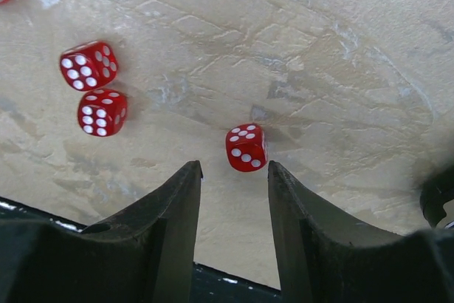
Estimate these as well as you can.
Q1. Find: distance between gripper tips and the red die at pixel (246, 148). Use mm. A rough figure will do.
A1. roughly 19 mm

